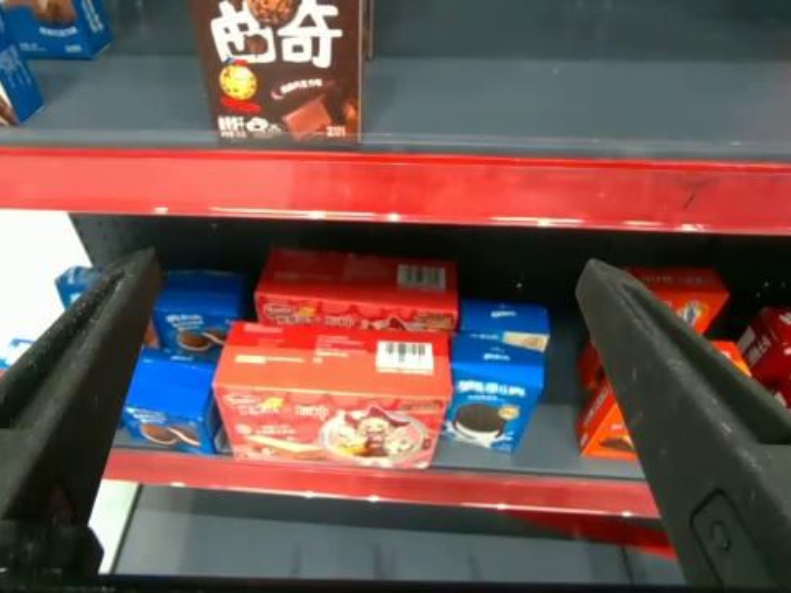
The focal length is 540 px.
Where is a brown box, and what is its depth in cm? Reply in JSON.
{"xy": [280, 46], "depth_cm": 29.0}
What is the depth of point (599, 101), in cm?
36.0
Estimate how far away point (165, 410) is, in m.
0.624
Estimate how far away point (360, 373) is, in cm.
55.3
